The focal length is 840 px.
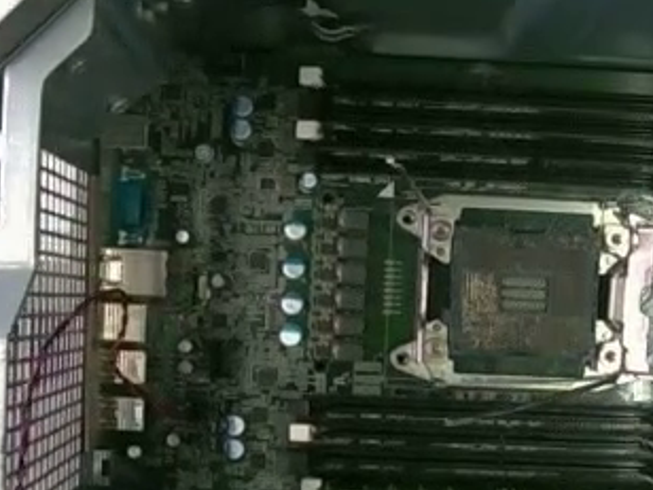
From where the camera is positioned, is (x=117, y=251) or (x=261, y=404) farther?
(x=261, y=404)

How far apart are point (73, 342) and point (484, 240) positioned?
0.530 feet

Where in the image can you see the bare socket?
(522, 287)

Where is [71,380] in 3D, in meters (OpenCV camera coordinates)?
(-0.087, 0.046, 0.283)

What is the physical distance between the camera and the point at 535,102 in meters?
0.341

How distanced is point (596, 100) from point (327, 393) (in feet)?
0.524

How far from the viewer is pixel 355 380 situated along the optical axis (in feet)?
1.099

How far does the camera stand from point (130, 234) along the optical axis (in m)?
0.334

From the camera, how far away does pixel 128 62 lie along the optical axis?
259mm

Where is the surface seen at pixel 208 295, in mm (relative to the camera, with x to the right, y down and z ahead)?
(-47, 21, 336)

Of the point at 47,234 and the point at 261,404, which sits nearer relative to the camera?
the point at 47,234

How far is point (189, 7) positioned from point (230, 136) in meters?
0.062

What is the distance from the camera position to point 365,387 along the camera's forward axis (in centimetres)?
33.5

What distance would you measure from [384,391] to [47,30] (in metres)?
0.192

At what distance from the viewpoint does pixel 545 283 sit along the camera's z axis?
0.335 meters

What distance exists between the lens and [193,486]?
1.091 feet

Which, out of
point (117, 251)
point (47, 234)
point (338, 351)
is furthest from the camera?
point (338, 351)

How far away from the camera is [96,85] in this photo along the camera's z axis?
0.251m
